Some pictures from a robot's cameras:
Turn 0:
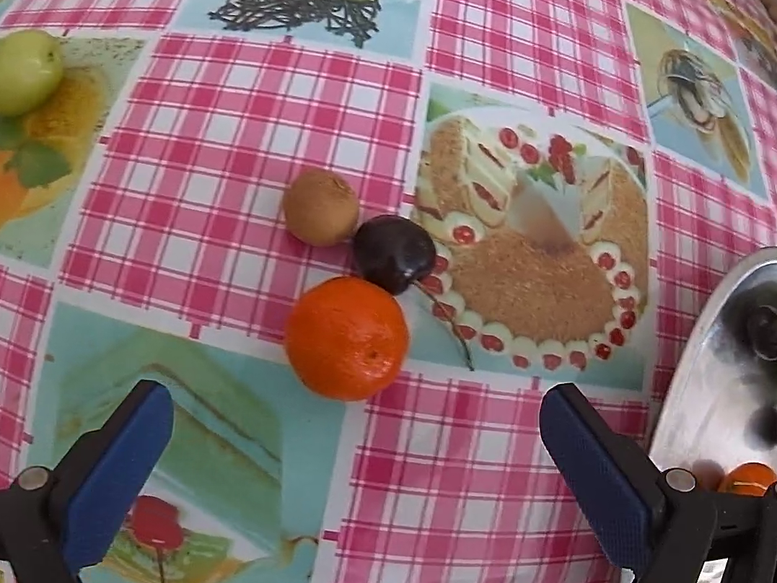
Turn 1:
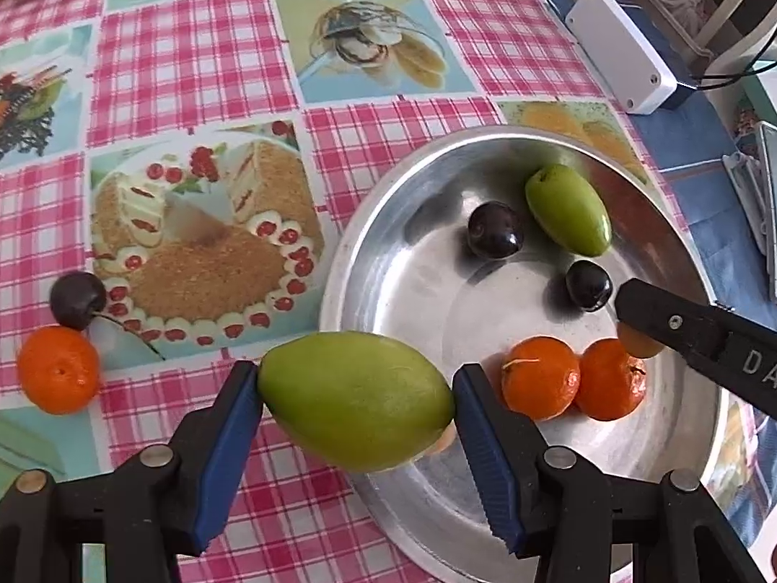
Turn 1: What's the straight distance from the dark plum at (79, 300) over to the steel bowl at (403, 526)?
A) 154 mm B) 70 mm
A) 154 mm
